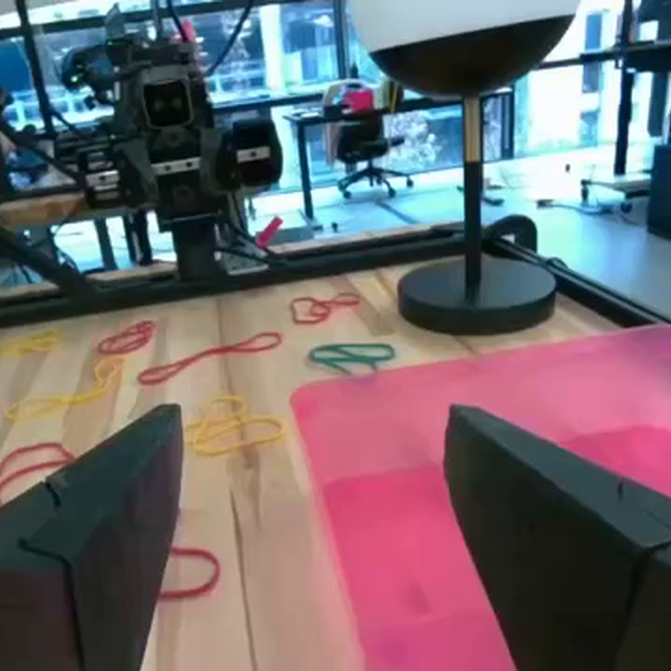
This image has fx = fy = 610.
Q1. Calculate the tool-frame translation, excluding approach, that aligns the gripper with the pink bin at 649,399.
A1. Right: 24.0 centimetres, down: 12.3 centimetres

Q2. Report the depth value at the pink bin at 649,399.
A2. Roughly 39.5 centimetres

